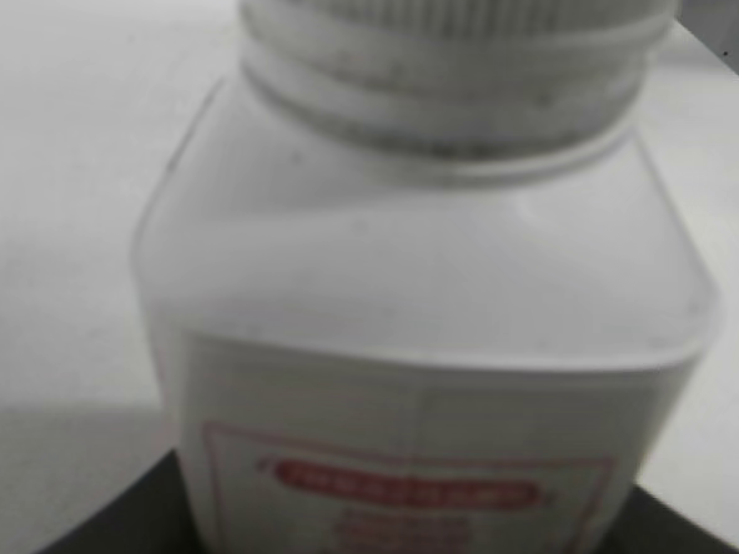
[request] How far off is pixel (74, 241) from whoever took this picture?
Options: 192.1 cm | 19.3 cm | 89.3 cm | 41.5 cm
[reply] 19.3 cm
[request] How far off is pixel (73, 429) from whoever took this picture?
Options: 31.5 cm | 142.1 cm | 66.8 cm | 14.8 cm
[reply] 14.8 cm
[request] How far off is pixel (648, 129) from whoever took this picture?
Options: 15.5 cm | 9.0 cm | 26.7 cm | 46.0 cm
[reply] 26.7 cm
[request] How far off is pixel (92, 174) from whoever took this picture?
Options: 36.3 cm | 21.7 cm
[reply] 21.7 cm
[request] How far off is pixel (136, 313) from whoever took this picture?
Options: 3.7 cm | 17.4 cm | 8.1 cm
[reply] 17.4 cm
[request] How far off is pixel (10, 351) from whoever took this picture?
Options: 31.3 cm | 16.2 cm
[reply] 16.2 cm
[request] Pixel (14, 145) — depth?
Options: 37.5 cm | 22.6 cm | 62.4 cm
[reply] 22.6 cm
